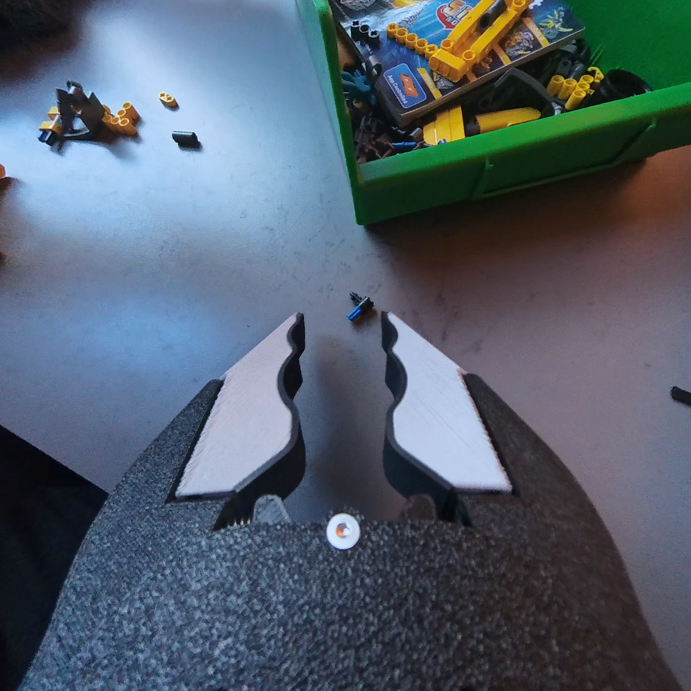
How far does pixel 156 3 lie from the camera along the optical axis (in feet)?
0.904

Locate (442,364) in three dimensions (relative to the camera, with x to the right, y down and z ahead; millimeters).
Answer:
(34, 7, 100)

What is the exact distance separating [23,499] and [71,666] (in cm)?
31.1

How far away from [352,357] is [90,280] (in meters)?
0.180

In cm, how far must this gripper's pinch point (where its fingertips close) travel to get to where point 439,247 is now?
7.7

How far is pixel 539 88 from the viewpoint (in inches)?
7.00

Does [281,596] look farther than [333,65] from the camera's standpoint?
No

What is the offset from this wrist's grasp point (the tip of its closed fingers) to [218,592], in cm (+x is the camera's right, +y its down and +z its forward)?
(-1.9, 5.2, -10.9)

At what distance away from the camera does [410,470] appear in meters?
0.069

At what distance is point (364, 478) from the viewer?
0.142 meters

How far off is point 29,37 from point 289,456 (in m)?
0.474

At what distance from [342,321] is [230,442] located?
10.6 centimetres

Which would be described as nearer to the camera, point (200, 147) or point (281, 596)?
point (281, 596)

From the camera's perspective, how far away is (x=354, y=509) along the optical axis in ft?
0.453

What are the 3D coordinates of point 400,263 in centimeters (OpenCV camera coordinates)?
(3.3, -5.0, 17.5)

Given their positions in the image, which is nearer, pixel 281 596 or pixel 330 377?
pixel 281 596

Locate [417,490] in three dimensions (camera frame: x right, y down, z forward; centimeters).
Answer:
(1.7, 3.5, 6.9)

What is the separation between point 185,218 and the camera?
199mm

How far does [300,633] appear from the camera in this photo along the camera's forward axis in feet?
0.133

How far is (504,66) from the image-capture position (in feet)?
0.592

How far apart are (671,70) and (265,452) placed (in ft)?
0.942

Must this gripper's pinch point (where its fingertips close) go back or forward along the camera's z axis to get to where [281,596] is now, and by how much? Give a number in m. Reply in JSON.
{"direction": "back", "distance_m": 0.109}

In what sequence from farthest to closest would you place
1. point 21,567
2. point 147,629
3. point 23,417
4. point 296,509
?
point 21,567, point 23,417, point 296,509, point 147,629

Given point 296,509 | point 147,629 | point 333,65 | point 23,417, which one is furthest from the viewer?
point 23,417

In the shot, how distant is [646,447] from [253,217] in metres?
0.250

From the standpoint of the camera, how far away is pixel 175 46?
254 mm

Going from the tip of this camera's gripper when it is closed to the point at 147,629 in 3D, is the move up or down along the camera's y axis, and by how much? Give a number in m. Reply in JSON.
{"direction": "down", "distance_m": 0.054}
